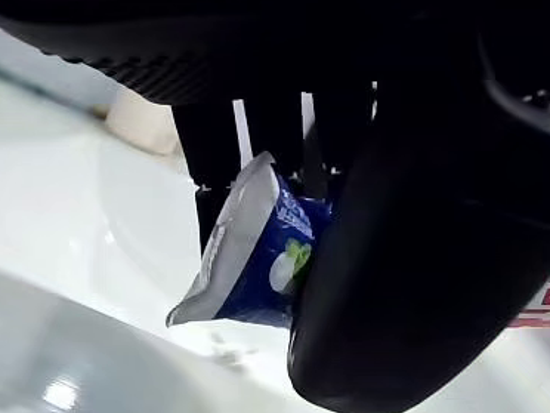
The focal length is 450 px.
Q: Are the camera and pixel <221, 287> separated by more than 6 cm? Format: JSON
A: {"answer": true}
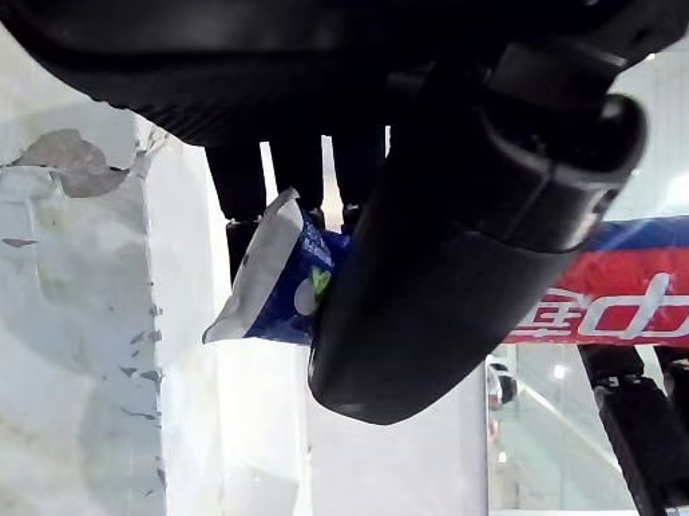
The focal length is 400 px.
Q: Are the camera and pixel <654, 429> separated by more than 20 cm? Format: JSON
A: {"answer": false}
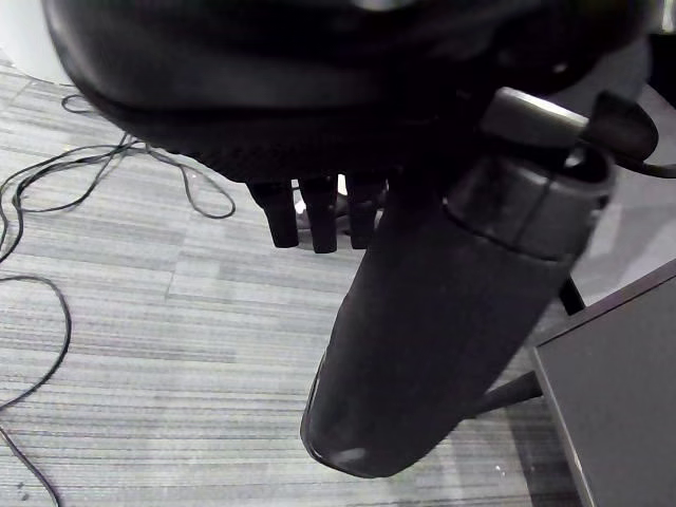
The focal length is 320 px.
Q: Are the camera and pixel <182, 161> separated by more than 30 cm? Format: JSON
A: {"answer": true}
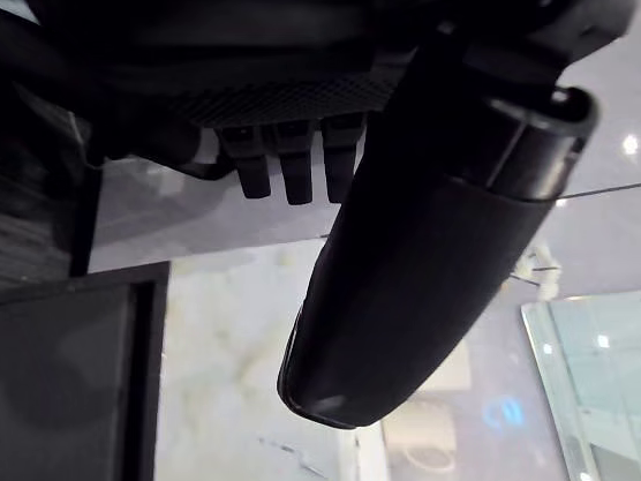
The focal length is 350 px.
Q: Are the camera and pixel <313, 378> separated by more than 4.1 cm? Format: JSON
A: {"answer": true}
